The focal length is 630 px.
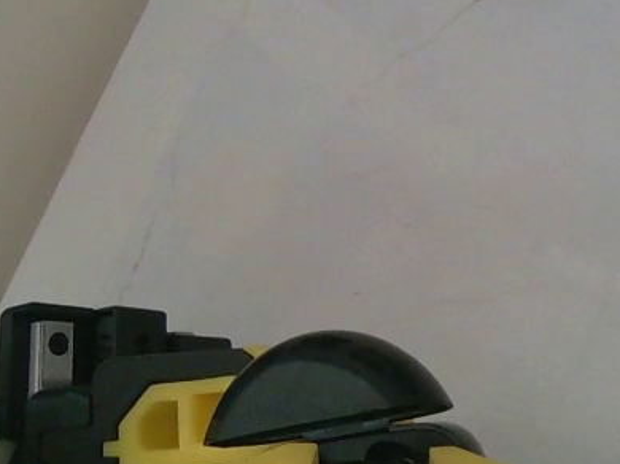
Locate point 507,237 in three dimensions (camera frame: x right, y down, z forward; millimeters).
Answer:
(86, 2, 264)

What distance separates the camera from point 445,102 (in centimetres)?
31.7

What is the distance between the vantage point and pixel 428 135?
317mm

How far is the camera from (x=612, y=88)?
0.838ft

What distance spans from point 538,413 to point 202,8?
44.8 centimetres

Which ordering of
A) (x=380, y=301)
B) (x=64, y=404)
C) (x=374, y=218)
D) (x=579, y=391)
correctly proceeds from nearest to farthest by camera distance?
(x=64, y=404) < (x=579, y=391) < (x=380, y=301) < (x=374, y=218)

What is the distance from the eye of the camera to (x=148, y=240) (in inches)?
18.38

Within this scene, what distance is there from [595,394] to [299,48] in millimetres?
298

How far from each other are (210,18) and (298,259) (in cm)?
27.3

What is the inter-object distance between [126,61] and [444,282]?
45.1 centimetres

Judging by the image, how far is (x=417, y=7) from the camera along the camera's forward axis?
1.179ft

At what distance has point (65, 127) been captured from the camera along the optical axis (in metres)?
0.680

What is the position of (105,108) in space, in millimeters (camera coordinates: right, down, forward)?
(-190, -115, 607)

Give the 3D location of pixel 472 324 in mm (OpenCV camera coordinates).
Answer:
(70, 40, 260)

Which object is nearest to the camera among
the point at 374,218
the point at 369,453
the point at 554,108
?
the point at 369,453

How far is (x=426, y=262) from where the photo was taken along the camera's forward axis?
28.9cm

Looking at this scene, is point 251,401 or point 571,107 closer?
point 251,401

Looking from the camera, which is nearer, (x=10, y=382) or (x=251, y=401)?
(x=251, y=401)

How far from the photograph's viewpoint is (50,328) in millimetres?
170

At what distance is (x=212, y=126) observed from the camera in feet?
1.522

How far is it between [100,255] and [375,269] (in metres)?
0.282

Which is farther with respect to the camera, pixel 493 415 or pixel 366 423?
pixel 493 415

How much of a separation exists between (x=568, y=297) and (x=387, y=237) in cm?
10.1
